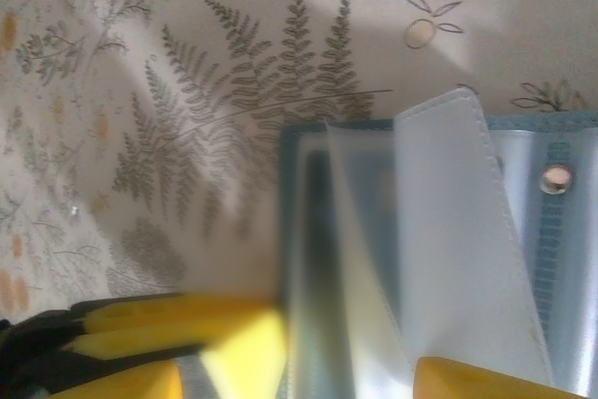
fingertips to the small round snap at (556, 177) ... 7 cm
